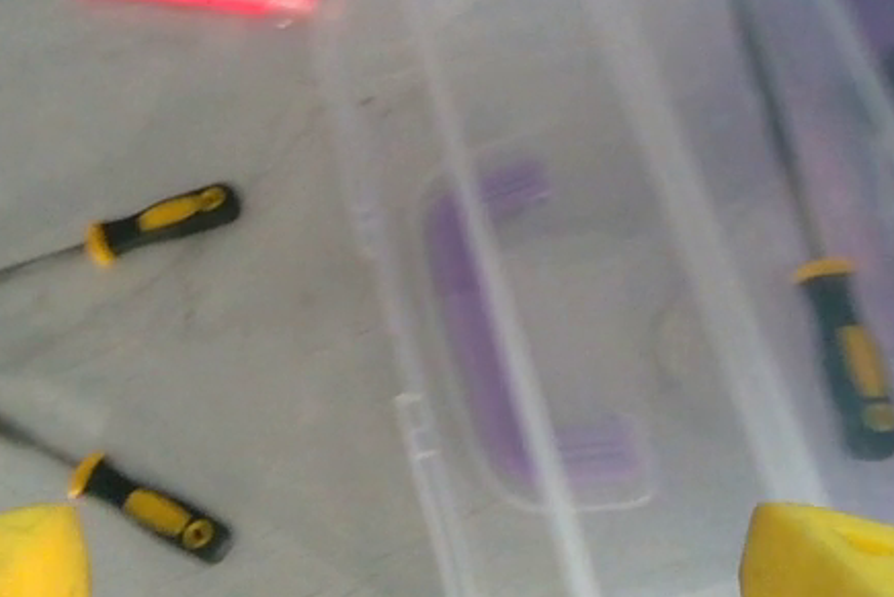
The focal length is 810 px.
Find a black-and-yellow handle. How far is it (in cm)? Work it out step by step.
Location: (851, 355)
Opposite edges: (820, 258), (882, 458)
Apparent size = √((882 − 820)² + (458 − 258)²) = 209 px
True size ≈ 6.2 cm
Distance from the camera = focal length × true size ÷ apparent size = 810 × 6.2 ÷ 209 = 24.0 cm
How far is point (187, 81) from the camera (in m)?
0.35
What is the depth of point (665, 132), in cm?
22.6
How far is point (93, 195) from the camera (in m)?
0.33
